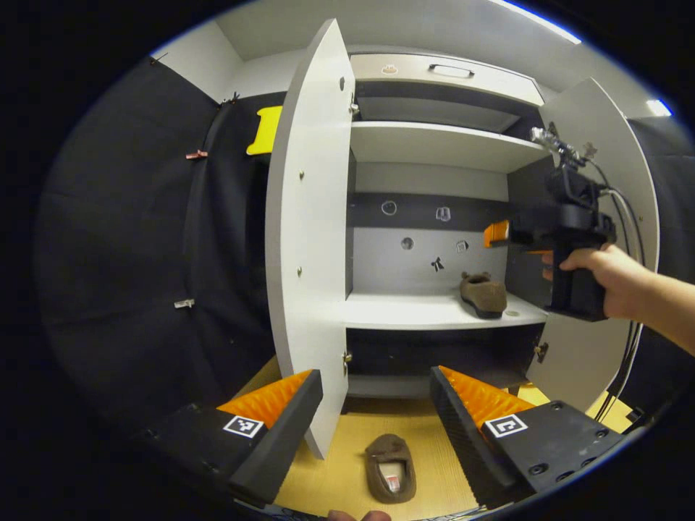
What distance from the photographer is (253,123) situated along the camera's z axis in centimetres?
85.3

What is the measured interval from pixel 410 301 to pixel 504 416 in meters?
0.511

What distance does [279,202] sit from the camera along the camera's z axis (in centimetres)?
16.1

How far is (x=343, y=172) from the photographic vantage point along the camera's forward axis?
14.51 inches

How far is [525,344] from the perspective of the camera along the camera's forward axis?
1.366ft

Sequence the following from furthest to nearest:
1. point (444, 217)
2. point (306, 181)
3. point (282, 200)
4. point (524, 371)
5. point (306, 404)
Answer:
1. point (444, 217)
2. point (524, 371)
3. point (306, 181)
4. point (282, 200)
5. point (306, 404)

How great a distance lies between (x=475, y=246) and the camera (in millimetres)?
640

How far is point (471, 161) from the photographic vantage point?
0.532 metres

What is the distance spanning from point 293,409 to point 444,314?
0.432m

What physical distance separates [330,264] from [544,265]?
50.2 cm

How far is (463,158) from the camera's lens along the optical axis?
522 mm

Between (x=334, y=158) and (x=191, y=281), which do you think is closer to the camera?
(x=334, y=158)

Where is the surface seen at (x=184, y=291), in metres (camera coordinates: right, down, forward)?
(-0.709, 0.146, 0.808)

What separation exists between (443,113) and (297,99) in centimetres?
58.0

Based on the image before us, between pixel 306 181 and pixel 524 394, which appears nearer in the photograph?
pixel 306 181

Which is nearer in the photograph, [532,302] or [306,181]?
[306,181]

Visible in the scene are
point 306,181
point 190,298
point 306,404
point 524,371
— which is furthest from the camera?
point 190,298

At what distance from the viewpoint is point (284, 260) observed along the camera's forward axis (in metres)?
0.174

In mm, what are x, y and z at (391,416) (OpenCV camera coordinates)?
(105, 492, 498)

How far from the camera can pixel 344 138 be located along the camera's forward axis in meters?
0.348

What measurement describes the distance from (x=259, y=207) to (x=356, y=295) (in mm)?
613

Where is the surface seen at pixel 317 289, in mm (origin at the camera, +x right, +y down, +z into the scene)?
(-35, 37, 261)

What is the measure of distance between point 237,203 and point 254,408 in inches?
38.68
